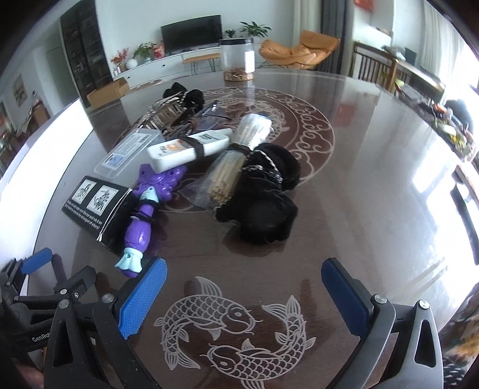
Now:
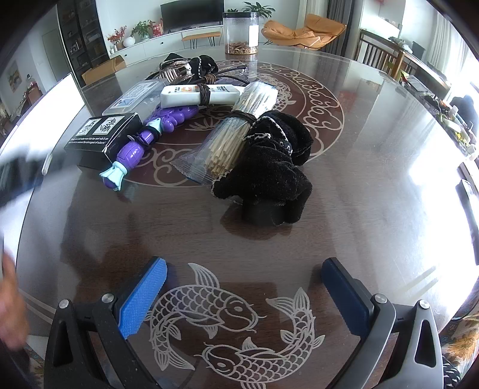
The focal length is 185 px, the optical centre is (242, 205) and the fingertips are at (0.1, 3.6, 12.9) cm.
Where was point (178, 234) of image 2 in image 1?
[187, 253]
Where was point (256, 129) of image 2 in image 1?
[250, 162]
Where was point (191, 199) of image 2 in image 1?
[197, 222]
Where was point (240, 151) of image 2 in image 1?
[237, 181]
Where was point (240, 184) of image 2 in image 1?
[236, 210]
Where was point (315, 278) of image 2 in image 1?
[306, 287]
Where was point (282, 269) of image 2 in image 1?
[276, 280]
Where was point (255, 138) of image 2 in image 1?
[249, 170]
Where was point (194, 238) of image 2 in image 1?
[201, 256]
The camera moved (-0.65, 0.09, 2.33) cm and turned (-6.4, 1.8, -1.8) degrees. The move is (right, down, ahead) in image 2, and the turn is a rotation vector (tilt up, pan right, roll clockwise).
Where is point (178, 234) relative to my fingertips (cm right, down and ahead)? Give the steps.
Match in image 1: (187, 253)
Lens distortion: small
Corrected for the turn = (187, 253) rotated by (6.4, -1.8, 1.8) degrees = (181, 230)
Shift in y = 230 − 234 = -4 px, too small to triangulate
Depth ≈ 12.5 cm
Right of the camera ≈ -4.5 cm
Down from the camera ≈ 2.1 cm
Offset = (right, down, depth) − fingertips = (-4.5, 2.1, 12.5) − (0.1, 3.6, 12.9) = (-4.6, -1.5, -0.4) cm
Would closing now pinch that exact spot? maybe
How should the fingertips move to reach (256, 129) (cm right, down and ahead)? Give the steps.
Match in image 1: (250, 162)
Lens distortion: too large to triangulate
Depth ≈ 12.6 cm
Right of the camera ≈ 1.0 cm
Down from the camera ≈ -5.5 cm
Offset = (right, down, depth) − fingertips = (1.0, -5.5, 12.6) − (0.1, 3.6, 12.9) = (0.9, -9.1, -0.3) cm
Would closing now pinch that exact spot? no
